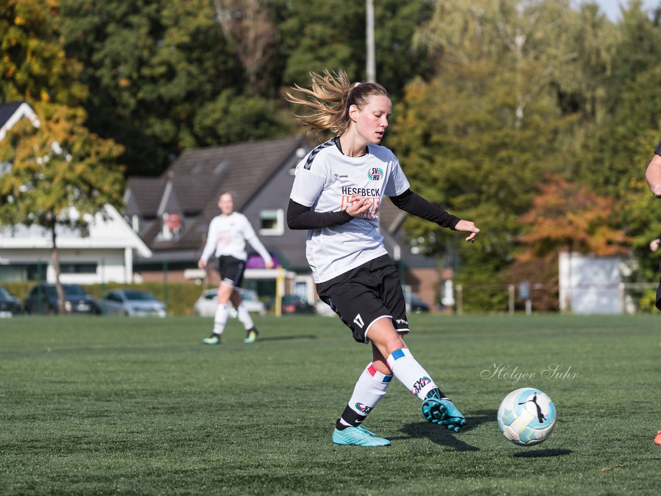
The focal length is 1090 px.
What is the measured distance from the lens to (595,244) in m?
42.5

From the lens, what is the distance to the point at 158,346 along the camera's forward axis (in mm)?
16875

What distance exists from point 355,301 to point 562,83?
47.1m

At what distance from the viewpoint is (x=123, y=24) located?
203 ft

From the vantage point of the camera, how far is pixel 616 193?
47640 mm

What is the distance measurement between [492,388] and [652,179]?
4079 millimetres

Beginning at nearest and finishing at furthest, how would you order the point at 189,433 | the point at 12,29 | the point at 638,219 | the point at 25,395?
the point at 189,433 → the point at 25,395 → the point at 12,29 → the point at 638,219

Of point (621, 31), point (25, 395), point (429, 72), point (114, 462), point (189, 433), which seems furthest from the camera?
point (429, 72)

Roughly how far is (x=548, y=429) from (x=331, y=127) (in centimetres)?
218

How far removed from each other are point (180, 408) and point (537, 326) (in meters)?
18.1

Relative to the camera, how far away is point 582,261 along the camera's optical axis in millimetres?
42733

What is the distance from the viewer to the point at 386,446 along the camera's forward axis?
632 centimetres

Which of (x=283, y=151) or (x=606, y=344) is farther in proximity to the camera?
(x=283, y=151)

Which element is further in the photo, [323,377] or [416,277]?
[416,277]

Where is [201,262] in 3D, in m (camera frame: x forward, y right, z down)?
(16.32, -1.93, 0.22)

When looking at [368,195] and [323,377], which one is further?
[323,377]

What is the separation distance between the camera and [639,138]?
4208 cm

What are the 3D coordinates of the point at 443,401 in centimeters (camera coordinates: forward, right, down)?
(538, 56, 76)

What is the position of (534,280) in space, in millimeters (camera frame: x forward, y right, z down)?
(42349, 7953, 1280)

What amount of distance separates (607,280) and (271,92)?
1190 inches

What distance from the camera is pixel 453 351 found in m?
15.5

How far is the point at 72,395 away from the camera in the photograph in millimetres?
9292

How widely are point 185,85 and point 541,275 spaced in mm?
26532
